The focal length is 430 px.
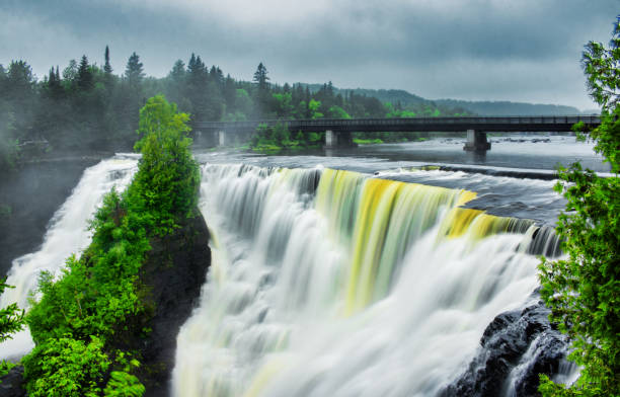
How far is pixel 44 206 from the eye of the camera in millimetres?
40656

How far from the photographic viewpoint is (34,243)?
34.8 metres

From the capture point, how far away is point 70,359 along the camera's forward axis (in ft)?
49.0

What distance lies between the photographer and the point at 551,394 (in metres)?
7.38

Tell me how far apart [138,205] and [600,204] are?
22690 millimetres

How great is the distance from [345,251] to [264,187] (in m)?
10.4

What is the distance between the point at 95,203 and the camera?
37688 mm

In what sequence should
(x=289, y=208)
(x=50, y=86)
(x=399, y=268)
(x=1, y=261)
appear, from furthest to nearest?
(x=50, y=86) > (x=1, y=261) > (x=289, y=208) > (x=399, y=268)

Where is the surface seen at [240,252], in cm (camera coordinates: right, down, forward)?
(-445, 347, 2733)

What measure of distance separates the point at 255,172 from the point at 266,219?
20.2 feet

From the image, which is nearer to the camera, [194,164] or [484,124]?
[194,164]

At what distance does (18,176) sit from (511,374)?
174ft

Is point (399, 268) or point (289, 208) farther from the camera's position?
point (289, 208)

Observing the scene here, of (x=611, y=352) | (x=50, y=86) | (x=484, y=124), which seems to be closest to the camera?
(x=611, y=352)

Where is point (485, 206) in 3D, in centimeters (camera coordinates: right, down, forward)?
(724, 31, 1758)

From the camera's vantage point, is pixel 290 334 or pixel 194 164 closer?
pixel 290 334

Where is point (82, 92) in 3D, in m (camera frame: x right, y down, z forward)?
(-42.33, -19.70, 79.38)

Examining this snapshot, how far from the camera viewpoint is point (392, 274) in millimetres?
18344

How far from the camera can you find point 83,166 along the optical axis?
50250 mm

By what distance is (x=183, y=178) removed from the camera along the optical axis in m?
27.9

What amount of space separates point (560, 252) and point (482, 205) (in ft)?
16.7

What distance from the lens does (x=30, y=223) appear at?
37.9 m

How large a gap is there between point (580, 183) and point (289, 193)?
881 inches
